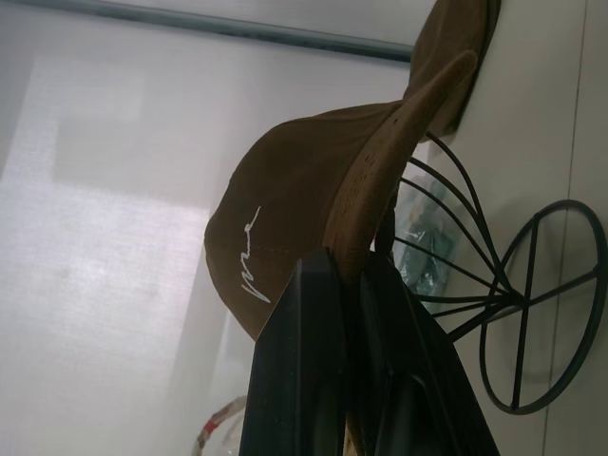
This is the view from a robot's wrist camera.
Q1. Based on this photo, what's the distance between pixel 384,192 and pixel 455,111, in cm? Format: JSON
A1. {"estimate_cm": 45.6}

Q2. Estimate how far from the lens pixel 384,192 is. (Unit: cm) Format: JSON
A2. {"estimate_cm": 8.3}

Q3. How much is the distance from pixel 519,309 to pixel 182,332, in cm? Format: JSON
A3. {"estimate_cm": 68.9}

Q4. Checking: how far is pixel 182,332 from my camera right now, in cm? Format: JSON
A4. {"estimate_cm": 78.7}

